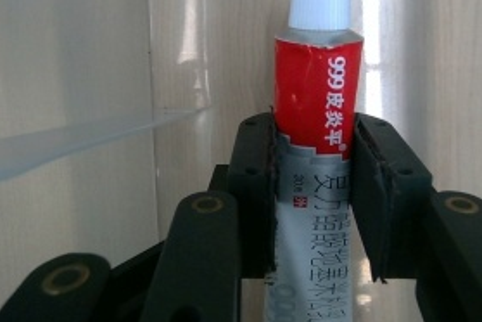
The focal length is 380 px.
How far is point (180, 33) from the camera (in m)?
0.129
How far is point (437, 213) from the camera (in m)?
0.069
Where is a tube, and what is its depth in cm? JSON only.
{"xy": [308, 302], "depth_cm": 9.8}
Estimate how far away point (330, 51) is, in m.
0.085
